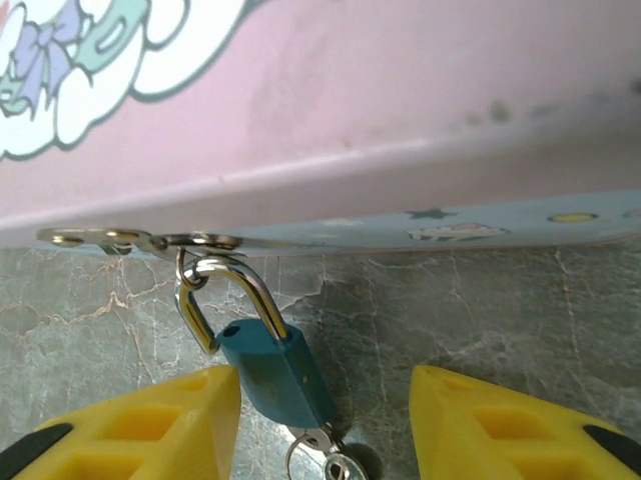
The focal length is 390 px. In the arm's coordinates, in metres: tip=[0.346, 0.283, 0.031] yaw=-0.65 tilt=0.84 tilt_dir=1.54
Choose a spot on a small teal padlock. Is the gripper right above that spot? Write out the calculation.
Small teal padlock: at (275, 370)
Going straight down, the gripper lands at: (326, 383)
Gap right in the image ≈ -0.008 m
Gap up in the image ≈ 0.003 m
Image right, in the arm's axes = (cos(yaw), sin(yaw)) = (cos(-0.65), sin(-0.65)) = (0.796, -0.605)
Image up, in the arm's axes = (-sin(yaw), cos(yaw)) = (0.605, 0.796)
Move = gap right × image right + gap up × image up = -0.008 × (0.796, -0.605) + 0.003 × (0.605, 0.796) = (-0.005, 0.007) m
New position = tip + move = (0.346, 0.283) + (-0.005, 0.007) = (0.341, 0.290) m
Length of the move = √((-0.005)² + 0.007²) = 0.009 m
Lined up (within 0.02 m)? 0.009 < 0.02, so yes
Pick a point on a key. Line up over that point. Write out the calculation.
Key: at (339, 464)
Going straight down, the gripper lands at: (326, 383)
Gap right in the image ≈ -0.005 m (measured in the arm's xy plane; from this camera angle, the point appears right of the landing spot)
Gap up in the image ≈ -0.024 m
Image right, in the arm's axes = (cos(yaw), sin(yaw)) = (cos(-0.65), sin(-0.65)) = (0.796, -0.605)
Image up, in the arm's axes = (-sin(yaw), cos(yaw)) = (0.605, 0.796)
Move = gap right × image right + gap up × image up = -0.005 × (0.796, -0.605) + (-0.024) × (0.605, 0.796) = (-0.018, -0.016) m
New position = tip + move = (0.346, 0.283) + (-0.018, -0.016) = (0.328, 0.267) m
Length of the move = √((-0.018)² + (-0.016)²) = 0.024 m
Lined up to begin with (within 0.02 m)? 0.024 ≥ 0.02, so no
